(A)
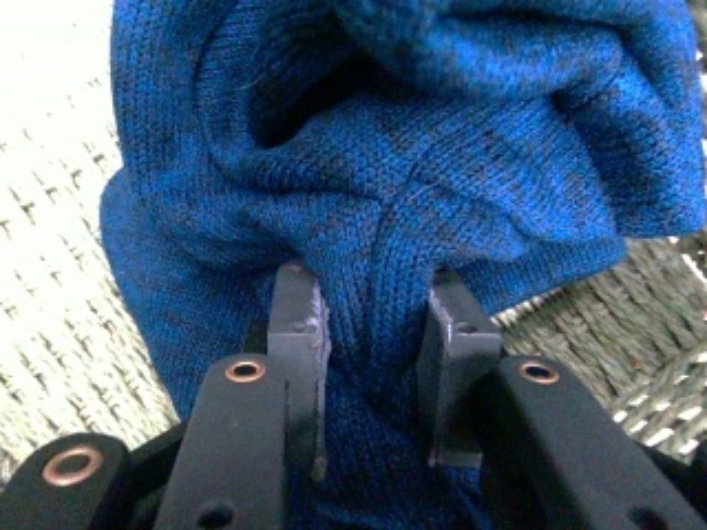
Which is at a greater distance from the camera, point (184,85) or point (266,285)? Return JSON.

{"value": "point (266,285)"}

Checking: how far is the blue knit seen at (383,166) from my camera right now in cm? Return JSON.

{"value_cm": 8.6}

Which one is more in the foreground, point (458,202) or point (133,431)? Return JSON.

{"value": "point (458,202)"}

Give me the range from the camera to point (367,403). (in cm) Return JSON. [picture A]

{"value_cm": 9.3}

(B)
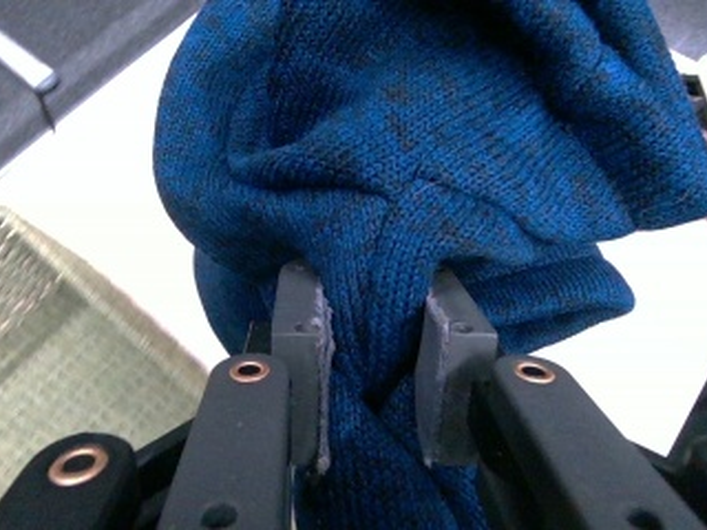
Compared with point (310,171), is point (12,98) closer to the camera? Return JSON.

{"value": false}

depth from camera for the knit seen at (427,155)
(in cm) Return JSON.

{"value_cm": 9.0}

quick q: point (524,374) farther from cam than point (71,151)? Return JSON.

{"value": false}

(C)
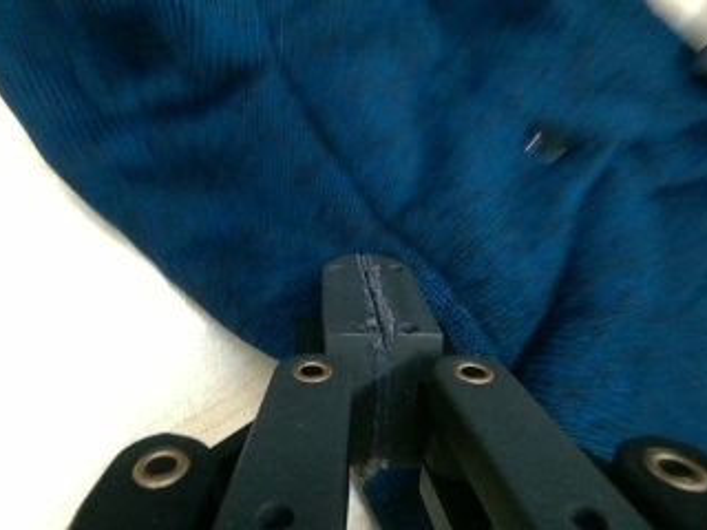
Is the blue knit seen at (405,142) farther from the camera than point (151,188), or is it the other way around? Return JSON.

{"value": "blue knit seen at (405,142)"}

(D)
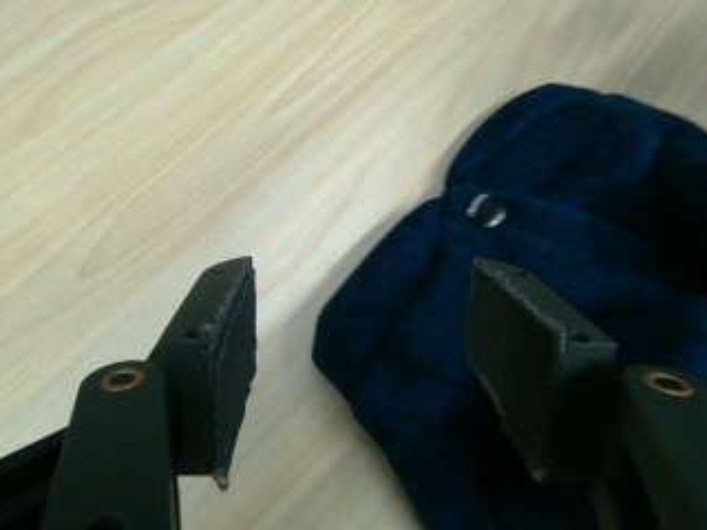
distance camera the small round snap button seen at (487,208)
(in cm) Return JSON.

{"value_cm": 17.8}

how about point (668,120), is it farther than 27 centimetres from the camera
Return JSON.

{"value": false}

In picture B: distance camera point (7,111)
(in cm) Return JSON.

{"value_cm": 125.5}

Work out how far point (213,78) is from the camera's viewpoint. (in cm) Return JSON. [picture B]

{"value_cm": 9.4}

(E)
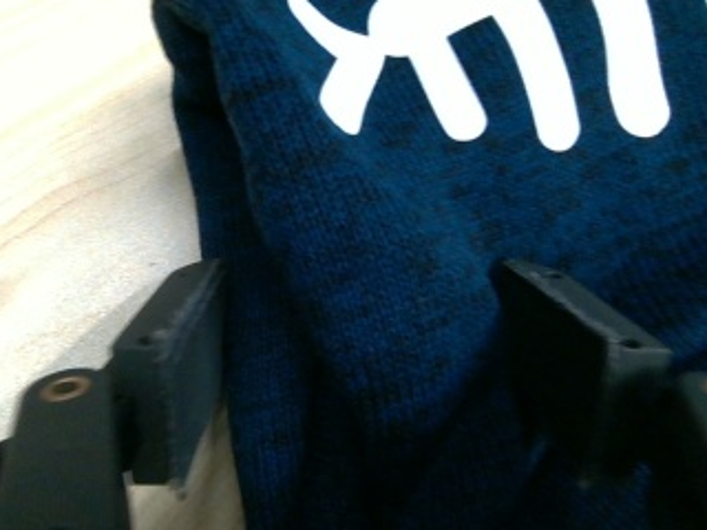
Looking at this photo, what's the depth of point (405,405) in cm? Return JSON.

{"value_cm": 7.9}

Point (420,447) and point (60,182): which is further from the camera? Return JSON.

{"value": "point (60,182)"}

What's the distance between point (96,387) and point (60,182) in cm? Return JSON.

{"value_cm": 7.3}

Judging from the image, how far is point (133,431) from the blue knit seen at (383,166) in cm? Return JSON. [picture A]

{"value_cm": 14.3}

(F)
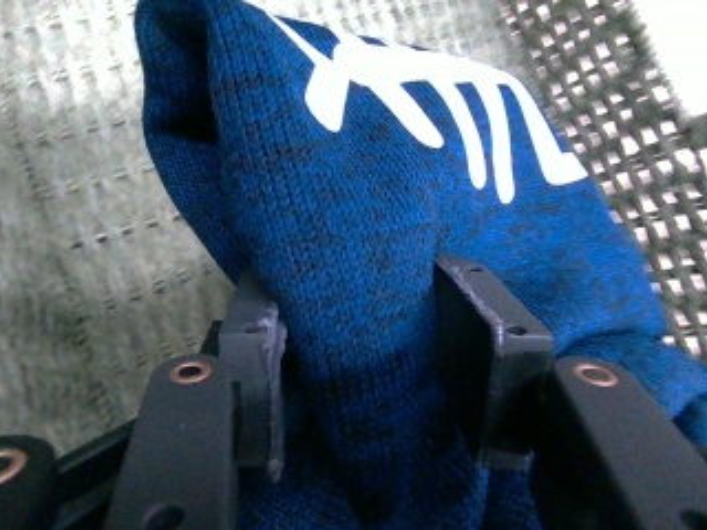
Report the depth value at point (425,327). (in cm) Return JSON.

{"value_cm": 9.3}

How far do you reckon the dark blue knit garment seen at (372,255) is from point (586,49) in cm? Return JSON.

{"value_cm": 19.9}

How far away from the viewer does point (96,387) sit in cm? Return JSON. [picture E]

{"value_cm": 6.0}

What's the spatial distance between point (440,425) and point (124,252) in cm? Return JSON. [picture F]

{"value_cm": 15.7}

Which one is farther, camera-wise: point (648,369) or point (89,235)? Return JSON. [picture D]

{"value": "point (89,235)"}

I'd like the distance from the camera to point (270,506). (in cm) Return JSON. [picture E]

{"value_cm": 8.2}

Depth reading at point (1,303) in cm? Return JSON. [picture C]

{"value_cm": 11.1}

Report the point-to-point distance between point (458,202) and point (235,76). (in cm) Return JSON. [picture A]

{"value_cm": 4.9}

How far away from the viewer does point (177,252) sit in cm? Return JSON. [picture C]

{"value_cm": 10.2}

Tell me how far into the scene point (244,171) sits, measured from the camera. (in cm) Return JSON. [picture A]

{"value_cm": 9.2}

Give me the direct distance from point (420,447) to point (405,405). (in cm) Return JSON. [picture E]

{"value_cm": 0.8}

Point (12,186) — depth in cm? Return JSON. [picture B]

{"value_cm": 43.5}

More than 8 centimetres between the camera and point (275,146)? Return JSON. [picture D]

{"value": true}

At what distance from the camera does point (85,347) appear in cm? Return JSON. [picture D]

{"value_cm": 15.8}

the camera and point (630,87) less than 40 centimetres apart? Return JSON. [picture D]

{"value": true}

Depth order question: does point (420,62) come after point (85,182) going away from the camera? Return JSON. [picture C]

{"value": true}

